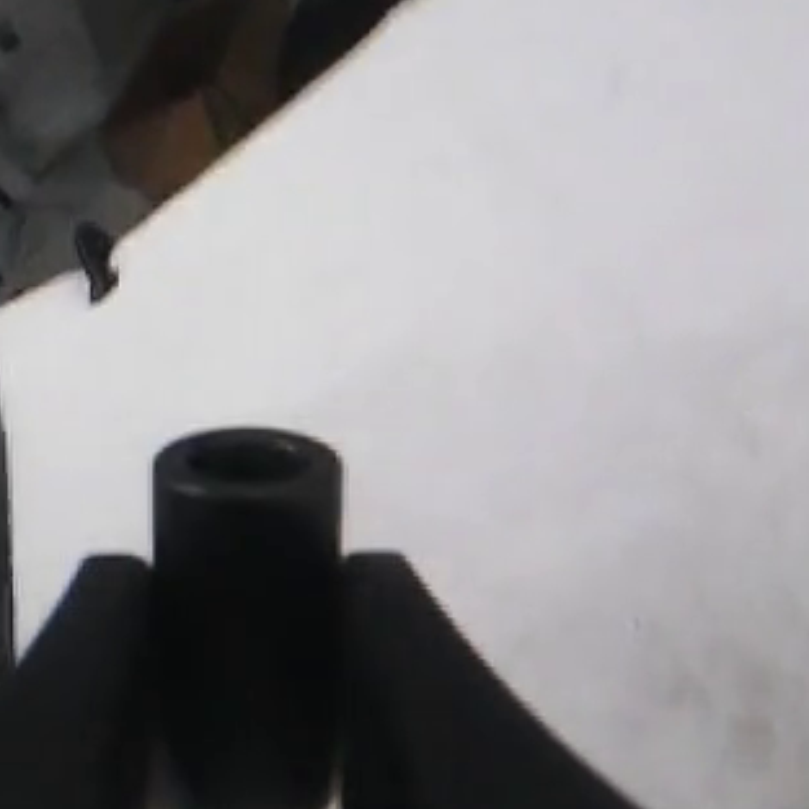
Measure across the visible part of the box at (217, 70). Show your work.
Real size ≈ 40.4 cm
Opposite edges: (111, 161), (288, 10)
Size in the image = sqrt((288 - 111)^2 + (161 - 10)^2) = 233 px
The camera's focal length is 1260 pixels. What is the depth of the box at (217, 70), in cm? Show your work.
Distance from the camera = focal length * real size / size in the image = 1260 * 40.4 / 233 = 218.5 cm
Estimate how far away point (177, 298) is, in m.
0.691
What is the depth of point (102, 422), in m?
0.651
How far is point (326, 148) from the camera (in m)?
0.695
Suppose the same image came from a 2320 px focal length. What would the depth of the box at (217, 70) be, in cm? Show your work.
Distance from the camera = focal length * real size / size in the image = 2320 * 40.4 / 233 = 402.3 cm
